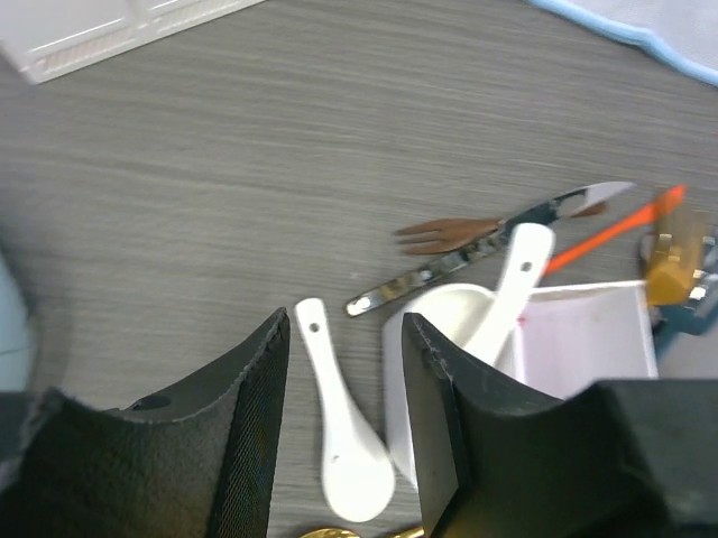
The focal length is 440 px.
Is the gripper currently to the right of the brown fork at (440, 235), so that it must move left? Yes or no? No
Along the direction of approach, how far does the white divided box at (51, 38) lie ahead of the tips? Roughly 8.1 inches ahead of the tips.
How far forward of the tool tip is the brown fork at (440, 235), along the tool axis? 5.3 inches from the fingertips.
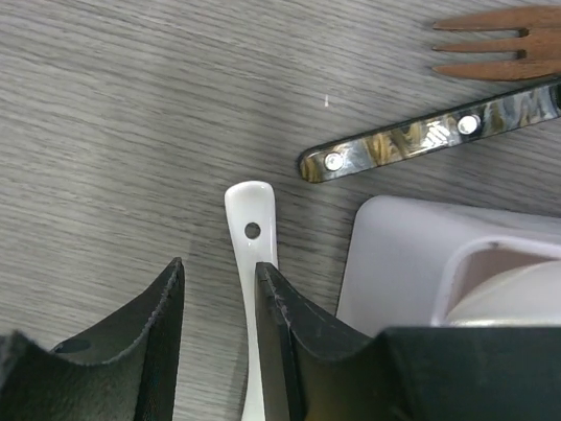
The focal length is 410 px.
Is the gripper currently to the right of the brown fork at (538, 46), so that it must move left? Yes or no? No
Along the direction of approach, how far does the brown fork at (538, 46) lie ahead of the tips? Roughly 2.0 inches ahead of the tips.
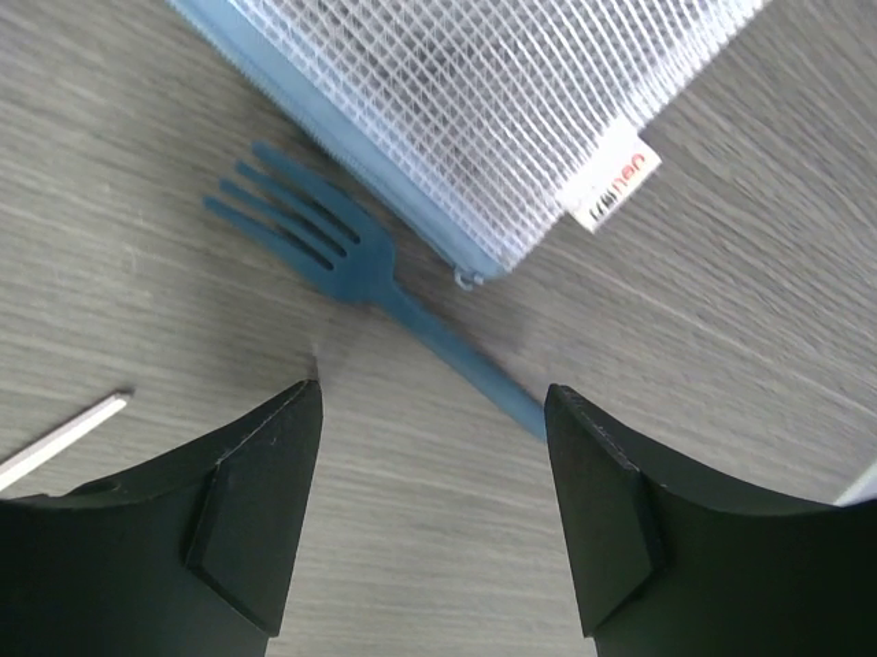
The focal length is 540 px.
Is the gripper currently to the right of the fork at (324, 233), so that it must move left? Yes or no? Yes
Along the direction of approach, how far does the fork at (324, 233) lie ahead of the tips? Roughly 0.8 inches ahead of the tips.
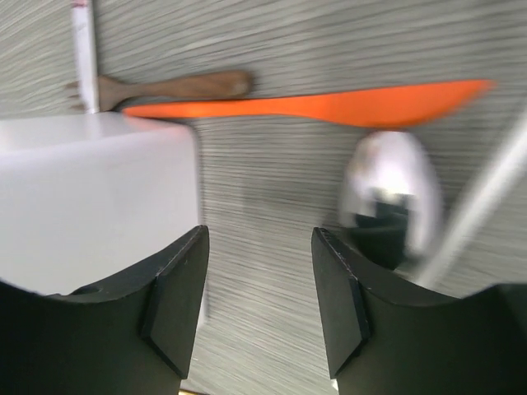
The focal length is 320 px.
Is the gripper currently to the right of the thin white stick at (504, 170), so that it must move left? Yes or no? No
